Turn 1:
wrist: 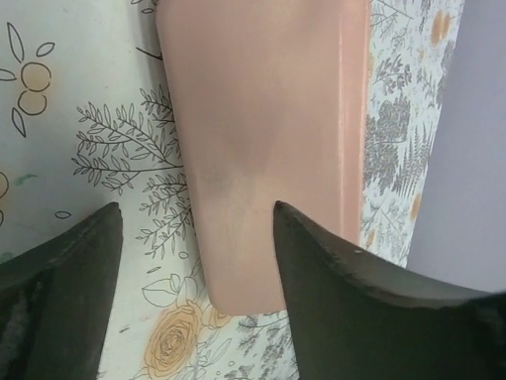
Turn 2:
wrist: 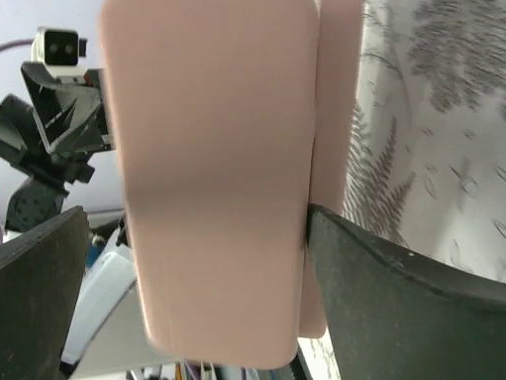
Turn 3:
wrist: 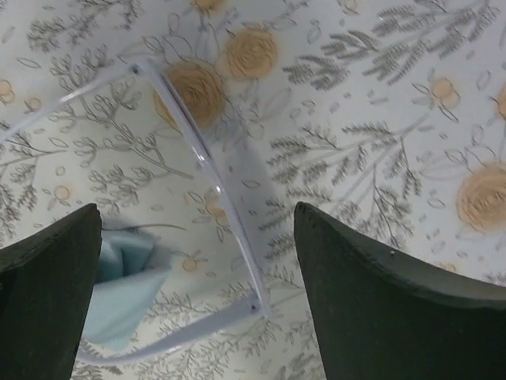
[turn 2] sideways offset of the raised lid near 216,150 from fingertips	7 millimetres right
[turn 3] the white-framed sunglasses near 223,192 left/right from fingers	16 millimetres right
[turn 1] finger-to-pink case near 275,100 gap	53 millimetres
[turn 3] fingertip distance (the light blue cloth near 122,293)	110 millimetres
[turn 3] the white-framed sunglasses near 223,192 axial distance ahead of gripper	53 millimetres
